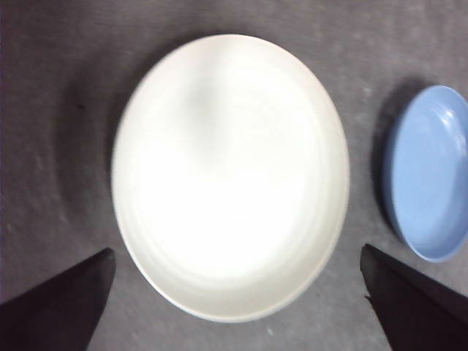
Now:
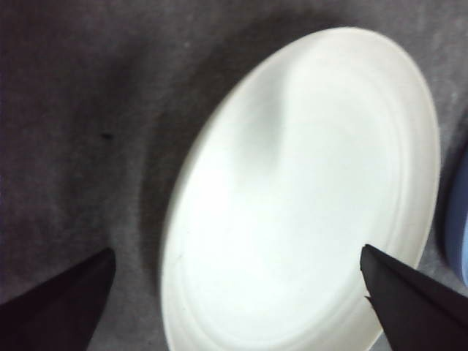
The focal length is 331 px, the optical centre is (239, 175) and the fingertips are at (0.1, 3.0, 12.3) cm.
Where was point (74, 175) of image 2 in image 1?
[61, 130]
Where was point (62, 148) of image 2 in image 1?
[53, 112]
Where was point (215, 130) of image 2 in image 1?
[157, 96]
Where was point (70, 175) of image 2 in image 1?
[58, 129]
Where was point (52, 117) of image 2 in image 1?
[47, 94]
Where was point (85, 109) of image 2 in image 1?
[67, 90]
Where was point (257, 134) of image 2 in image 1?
[196, 109]
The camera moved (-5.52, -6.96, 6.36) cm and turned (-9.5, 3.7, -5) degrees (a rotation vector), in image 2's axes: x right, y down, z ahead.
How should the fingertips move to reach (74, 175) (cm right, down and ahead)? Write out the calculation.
Match in image 1: (61, 130)
Lens distortion: small
Corrected for the turn = (61, 130) rotated by (9.5, -3.7, 5) degrees = (32, 51)
Shift in y = 51 - 175 = -124 px
Pixels from centre = 51 - 175 = -124 px
Depth = (focal length * move down - pixels from centre * move ahead) / shift = (331 * (-6.96) - (-124) * 6.36) / (-124) = (-2303.76 - (-788.64)) / (-124) = -1515.12 / (-124) = 12.2 cm
Right of the camera = (x - centre x) * depth / focal length = (74 - 239) * 12.2 / 331 = -6.1 cm
Down from the camera = (y - centre y) * depth / focal length = (175 - 175) * 12.2 / 331 = 0.0 cm
From the fingertips = (right, down, depth) - fingertips = (-6.1, 0.0, 12.2) - (0.1, 3.0, 12.3) = (-6.2, -3.0, -0.1) cm
Between the fingers? no
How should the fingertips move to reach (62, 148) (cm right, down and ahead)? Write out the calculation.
Match in image 1: (53, 112)
Lens distortion: small
Corrected for the turn = (53, 112) rotated by (9.5, -3.7, 5) degrees = (22, 30)
Shift in y = 30 - 148 = -118 px
Pixels from centre = 30 - 175 = -145 px
Depth = (focal length * move down - pixels from centre * move ahead) / shift = (331 * (-6.96) - (-145) * 6.36) / (-118) = (-2303.76 - (-922.2)) / (-118) = -1381.56 / (-118) = 11.7 cm
Right of the camera = (x - centre x) * depth / focal length = (62 - 239) * 11.7 / 331 = -6.3 cm
Down from the camera = (y - centre y) * depth / focal length = (148 - 175) * 11.7 / 331 = -1.0 cm
From the fingertips = (right, down, depth) - fingertips = (-6.3, -1.0, 11.7) - (0.1, 3.0, 12.3) = (-6.4, -4.0, -0.6) cm
Between the fingers? no
